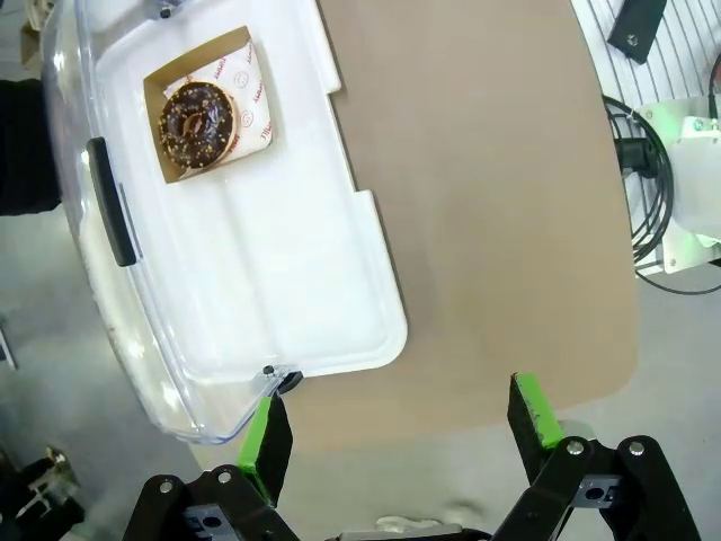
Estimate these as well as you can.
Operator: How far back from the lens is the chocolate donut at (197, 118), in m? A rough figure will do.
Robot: Approximately 0.38m.
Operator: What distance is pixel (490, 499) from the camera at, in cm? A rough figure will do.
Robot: Maybe 118cm.
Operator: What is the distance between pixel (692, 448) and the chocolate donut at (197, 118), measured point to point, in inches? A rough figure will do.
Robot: ~70in
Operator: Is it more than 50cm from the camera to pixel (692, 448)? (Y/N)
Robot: Y
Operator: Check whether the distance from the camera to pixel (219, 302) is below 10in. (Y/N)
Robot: N
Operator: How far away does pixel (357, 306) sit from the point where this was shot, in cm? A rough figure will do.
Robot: The depth is 43cm.
